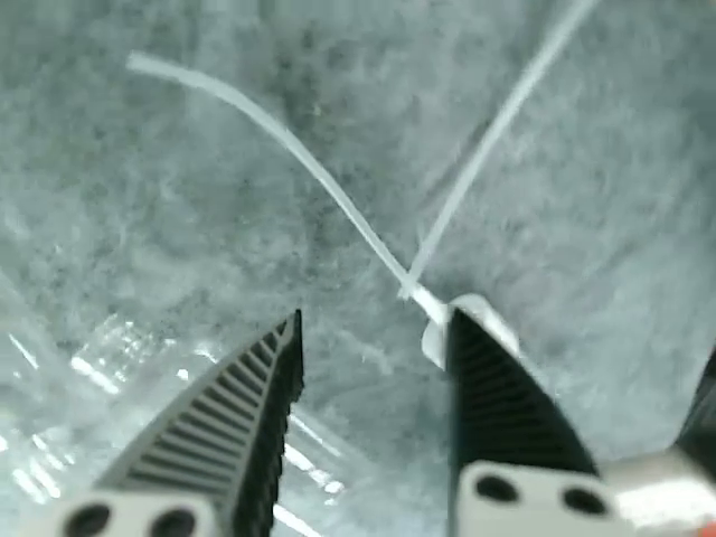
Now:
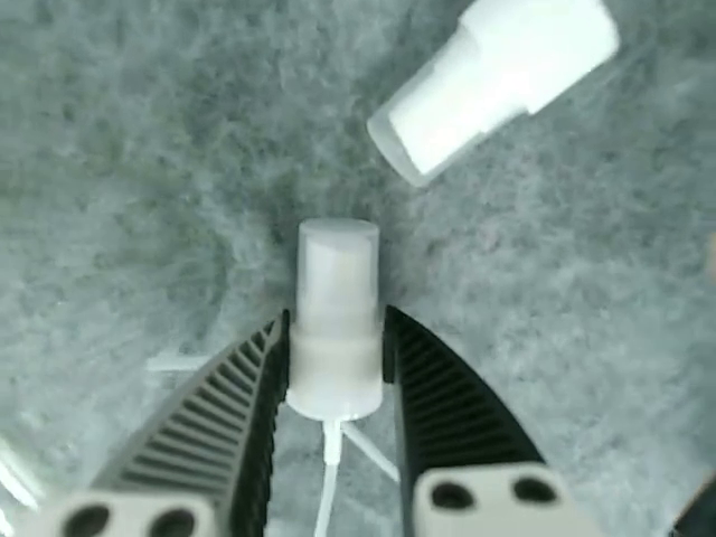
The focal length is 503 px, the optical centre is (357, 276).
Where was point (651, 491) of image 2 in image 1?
[675, 321]
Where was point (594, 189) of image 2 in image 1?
out of view
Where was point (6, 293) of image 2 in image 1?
out of view
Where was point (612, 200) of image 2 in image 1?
out of view
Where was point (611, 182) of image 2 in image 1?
out of view
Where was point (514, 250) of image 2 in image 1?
out of view
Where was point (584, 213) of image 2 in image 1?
out of view
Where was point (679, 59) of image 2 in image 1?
out of view
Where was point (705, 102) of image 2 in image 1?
out of view
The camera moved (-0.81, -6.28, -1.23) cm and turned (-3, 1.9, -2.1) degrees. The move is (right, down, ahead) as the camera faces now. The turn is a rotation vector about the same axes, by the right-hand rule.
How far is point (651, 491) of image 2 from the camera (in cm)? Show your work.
In image 1: (675, 321)
Lens distortion: small
Without the rotation = (675, 321) rotated by (3, -1.9, 2.1) degrees = (650, 305)
Shift in y = 305 − 491 = -186 px
Pixels from centre = 305 − 276 = 29 px
Depth = (focal length × move down − pixels from centre × move ahead) ÷ shift = (503 × (-6.28) − 29 × (-1.23)) ÷ (-186) = (-3158.84 − (-35.67)) ÷ (-186) = -3123.17 ÷ (-186) = 16.8 cm
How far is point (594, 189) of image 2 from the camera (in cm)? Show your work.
In image 1: out of view, so can't triangulate
Depth ≈ 11.2 cm
